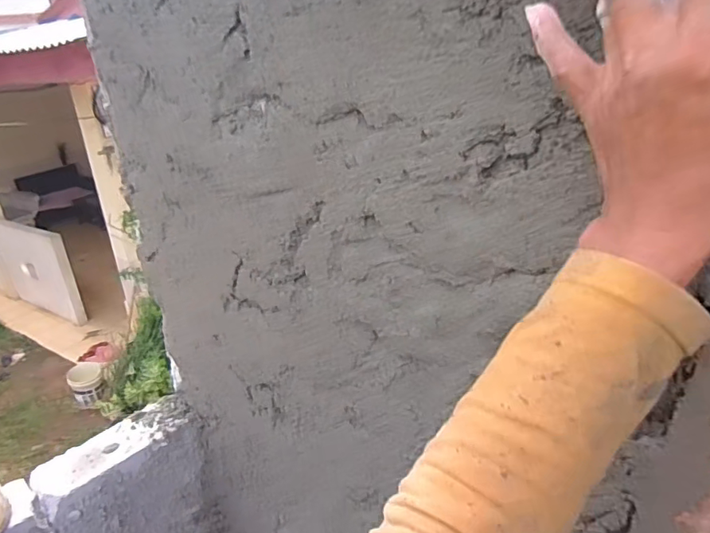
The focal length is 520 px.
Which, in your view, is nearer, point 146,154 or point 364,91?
point 364,91

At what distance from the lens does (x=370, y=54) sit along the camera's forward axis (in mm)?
428

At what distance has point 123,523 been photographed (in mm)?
812

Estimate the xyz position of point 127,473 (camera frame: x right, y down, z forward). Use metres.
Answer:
(-0.391, 0.357, 0.802)

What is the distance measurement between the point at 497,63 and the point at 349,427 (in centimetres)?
40.4

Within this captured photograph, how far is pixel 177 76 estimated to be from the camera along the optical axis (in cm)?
60.5

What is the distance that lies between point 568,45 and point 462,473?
8.84 inches

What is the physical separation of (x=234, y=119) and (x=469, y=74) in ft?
0.903

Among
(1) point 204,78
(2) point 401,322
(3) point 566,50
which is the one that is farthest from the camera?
(1) point 204,78

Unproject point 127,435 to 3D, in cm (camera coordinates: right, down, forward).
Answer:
(-40.7, 30.2, 84.1)

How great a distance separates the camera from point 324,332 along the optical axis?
0.575 m

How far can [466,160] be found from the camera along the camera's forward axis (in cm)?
40.4

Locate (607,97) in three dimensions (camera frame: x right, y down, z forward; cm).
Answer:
(11.3, -7.5, 28.0)

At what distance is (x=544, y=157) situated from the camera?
0.369m

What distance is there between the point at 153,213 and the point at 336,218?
1.252ft

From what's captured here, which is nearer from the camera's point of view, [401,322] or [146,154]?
[401,322]

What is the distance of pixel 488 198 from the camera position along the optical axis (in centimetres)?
40.0

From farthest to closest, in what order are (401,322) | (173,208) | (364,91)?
(173,208) → (401,322) → (364,91)

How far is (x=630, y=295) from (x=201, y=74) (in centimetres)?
48.1

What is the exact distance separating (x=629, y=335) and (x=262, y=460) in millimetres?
659

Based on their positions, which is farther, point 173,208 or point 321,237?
point 173,208

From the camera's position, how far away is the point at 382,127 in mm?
440

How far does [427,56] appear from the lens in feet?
1.305
